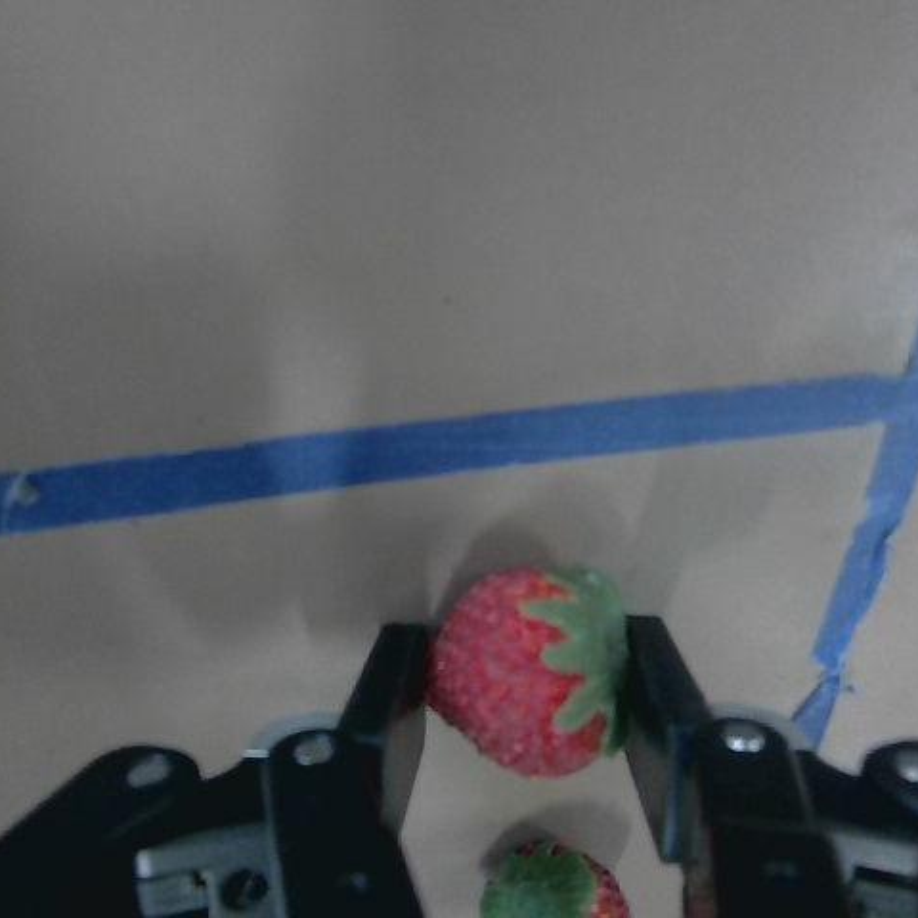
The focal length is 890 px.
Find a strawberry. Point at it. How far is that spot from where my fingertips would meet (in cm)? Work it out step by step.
Where the fingertips would meet: at (517, 673), depth ≈ 15.9 cm
Strawberry: at (528, 651), depth ≈ 13.0 cm
Ahead = object depth − fingertip depth = 13.0 − 15.9 = -2.9 cm
Right of the fingertips ≈ 0.0 cm
Down from the fingertips ≈ -1.0 cm
Straight-line distance = √(ahead² + right² + down²) = √((-2.9)² + 0.0² + (-1.0)²) = 3.1 cm
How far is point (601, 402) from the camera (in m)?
0.13
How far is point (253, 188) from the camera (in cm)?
10.4
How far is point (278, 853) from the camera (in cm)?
8.5
